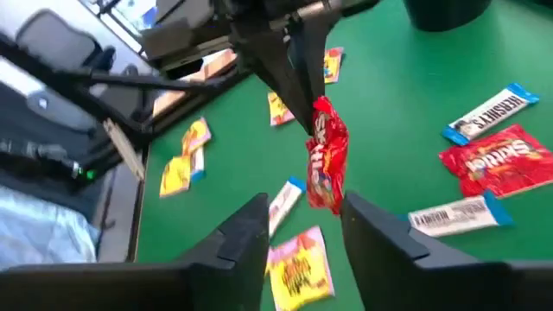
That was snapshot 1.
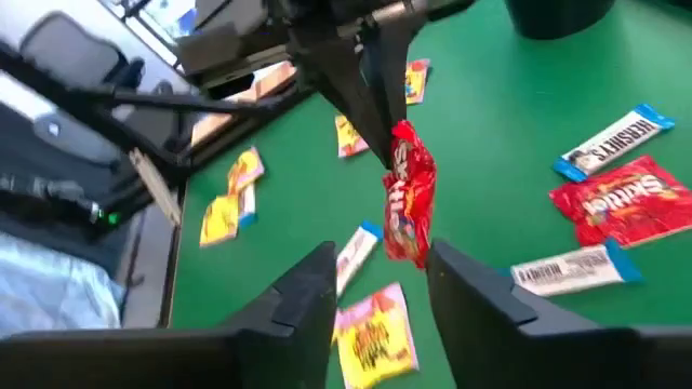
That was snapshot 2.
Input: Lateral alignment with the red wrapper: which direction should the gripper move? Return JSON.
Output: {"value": "right"}
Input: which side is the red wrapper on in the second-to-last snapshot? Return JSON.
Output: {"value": "right"}
